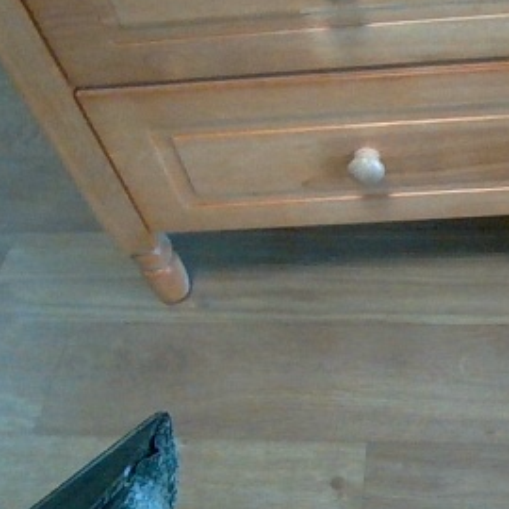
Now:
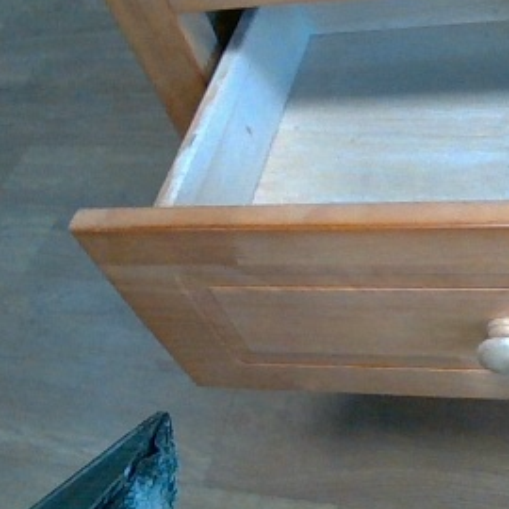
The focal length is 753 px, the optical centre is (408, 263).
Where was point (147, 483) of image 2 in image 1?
on the gripper
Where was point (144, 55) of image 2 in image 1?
out of view
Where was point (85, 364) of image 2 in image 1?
out of view
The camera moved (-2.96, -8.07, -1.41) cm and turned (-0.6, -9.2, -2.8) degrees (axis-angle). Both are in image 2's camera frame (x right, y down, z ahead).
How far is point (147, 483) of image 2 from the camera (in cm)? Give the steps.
In image 1: it moves with the camera, so can't triangulate
Depth by eye ≈ 8.8 cm
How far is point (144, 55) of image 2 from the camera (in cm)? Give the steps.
In image 1: out of view, so can't triangulate
Depth by eye ≈ 44.0 cm
